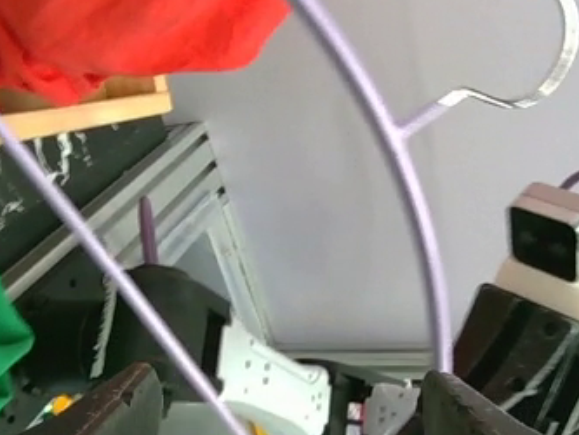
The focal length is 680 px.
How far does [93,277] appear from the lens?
520mm

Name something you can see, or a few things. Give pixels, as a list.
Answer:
- lavender hanger (414, 204)

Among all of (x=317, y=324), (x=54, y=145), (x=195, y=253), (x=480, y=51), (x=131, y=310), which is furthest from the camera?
(x=317, y=324)

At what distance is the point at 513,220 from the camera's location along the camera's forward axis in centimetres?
35.8

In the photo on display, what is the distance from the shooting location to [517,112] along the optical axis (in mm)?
610

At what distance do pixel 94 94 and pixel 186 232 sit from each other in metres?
0.18

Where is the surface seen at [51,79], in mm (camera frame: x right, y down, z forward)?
(-135, -77, 397)

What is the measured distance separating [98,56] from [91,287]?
0.696 feet

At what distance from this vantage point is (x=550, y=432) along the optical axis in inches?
12.92

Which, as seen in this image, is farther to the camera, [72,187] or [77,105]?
[72,187]

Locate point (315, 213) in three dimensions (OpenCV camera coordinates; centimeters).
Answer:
(2.8, -0.3, 72.7)

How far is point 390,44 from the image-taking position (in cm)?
61.8

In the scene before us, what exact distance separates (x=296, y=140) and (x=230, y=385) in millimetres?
334

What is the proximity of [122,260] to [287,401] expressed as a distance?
0.19 metres

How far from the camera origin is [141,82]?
55.3 centimetres

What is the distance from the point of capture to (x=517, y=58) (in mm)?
588

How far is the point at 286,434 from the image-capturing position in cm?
50.5

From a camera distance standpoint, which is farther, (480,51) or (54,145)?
(480,51)
